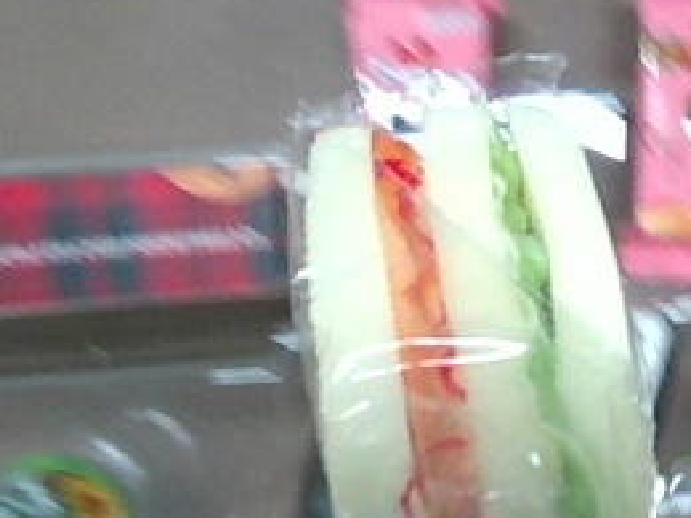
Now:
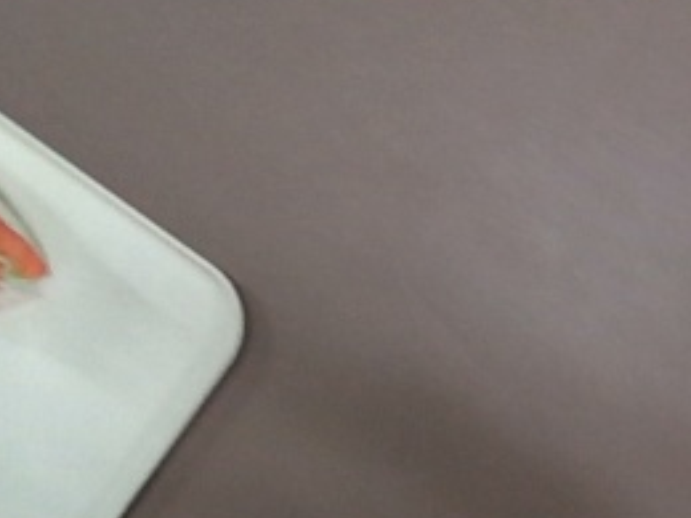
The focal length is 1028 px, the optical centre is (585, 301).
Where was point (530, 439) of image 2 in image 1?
out of view
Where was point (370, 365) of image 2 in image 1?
out of view
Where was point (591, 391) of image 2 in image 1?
out of view
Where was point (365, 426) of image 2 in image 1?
out of view
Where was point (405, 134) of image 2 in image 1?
out of view
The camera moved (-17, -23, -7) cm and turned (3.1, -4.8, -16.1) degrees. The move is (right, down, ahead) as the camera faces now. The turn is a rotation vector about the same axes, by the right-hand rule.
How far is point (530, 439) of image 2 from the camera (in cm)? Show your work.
Same point in image 1: out of view, so can't triangulate
Estimated depth ≈ 51.3 cm
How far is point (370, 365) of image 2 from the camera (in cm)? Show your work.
Same point in image 1: out of view, so can't triangulate
Estimated depth ≈ 51.3 cm
